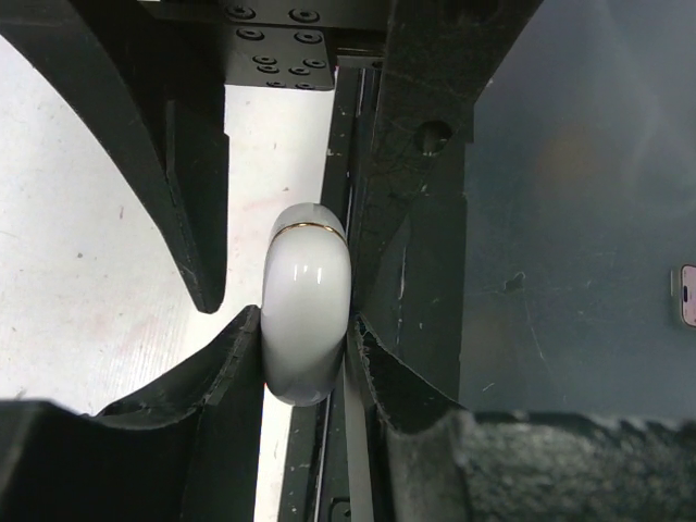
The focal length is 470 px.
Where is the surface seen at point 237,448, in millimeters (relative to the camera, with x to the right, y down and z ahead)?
(-21, 36, 89)

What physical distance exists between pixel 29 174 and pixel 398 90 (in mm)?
472

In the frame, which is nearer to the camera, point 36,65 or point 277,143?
point 36,65

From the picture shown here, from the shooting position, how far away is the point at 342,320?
118 mm

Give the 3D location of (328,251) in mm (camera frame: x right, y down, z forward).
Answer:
(-5, -2, 118)

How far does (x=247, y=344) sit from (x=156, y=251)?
38.1 centimetres

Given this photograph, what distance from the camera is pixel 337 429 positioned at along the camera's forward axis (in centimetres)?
45.7

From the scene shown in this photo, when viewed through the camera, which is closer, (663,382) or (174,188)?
(174,188)

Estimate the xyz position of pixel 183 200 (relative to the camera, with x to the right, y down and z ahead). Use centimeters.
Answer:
(-4.4, -1.6, 12.3)

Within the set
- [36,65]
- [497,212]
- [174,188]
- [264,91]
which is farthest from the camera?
[497,212]

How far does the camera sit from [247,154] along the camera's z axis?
497mm

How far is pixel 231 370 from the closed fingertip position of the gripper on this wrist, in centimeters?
5.7

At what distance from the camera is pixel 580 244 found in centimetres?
57.5

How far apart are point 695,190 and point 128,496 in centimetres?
77.2

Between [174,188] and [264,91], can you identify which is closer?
[174,188]

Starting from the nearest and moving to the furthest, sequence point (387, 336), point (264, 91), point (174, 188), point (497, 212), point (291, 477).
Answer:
point (174, 188)
point (291, 477)
point (387, 336)
point (264, 91)
point (497, 212)

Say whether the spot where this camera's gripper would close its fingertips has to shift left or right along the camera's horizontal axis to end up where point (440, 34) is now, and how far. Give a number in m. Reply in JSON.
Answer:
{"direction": "right", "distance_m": 0.029}

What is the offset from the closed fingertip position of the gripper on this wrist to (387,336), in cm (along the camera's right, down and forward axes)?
(5.4, 5.9, 33.8)

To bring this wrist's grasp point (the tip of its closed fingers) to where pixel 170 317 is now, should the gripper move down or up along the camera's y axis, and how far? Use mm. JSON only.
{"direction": "down", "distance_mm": 35}

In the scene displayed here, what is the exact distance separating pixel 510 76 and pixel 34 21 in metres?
0.616

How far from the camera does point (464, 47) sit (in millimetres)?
83

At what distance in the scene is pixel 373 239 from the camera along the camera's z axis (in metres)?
0.128

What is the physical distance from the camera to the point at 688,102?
676 mm

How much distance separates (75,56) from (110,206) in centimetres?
40.5

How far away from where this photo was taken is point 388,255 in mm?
507

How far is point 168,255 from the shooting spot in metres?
0.453

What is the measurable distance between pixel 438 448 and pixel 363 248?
0.094 metres
